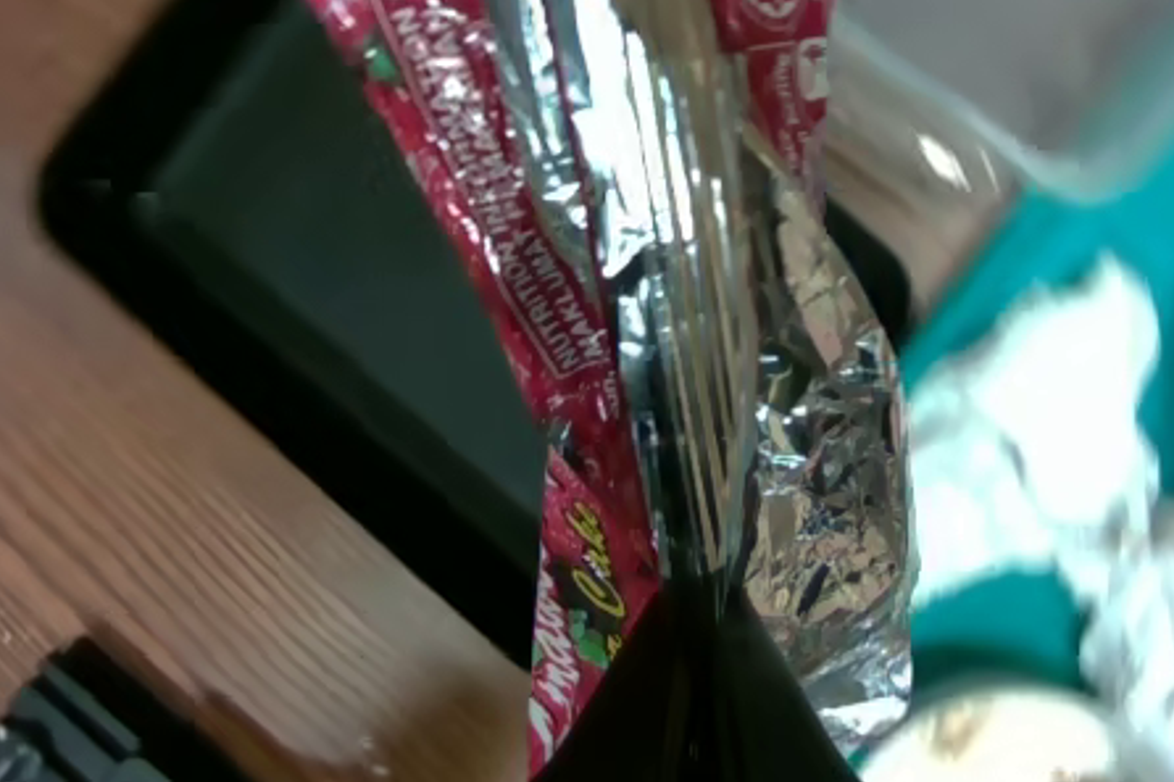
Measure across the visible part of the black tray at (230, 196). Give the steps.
True size: about 27.0 cm
Edges: (137, 47), (492, 642)
Size in pixels = sqrt((492 - 137)^2 + (642 - 47)^2) = 693 px
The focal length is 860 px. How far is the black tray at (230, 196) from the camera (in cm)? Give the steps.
Depth = focal length * true size / size in pixels = 860 * 27.0 / 693 = 33.5 cm
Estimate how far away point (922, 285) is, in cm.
31.2
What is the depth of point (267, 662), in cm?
33.6
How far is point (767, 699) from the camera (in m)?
0.07
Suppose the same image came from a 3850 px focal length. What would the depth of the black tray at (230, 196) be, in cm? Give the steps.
Depth = focal length * true size / size in pixels = 3850 * 27.0 / 693 = 150.0 cm
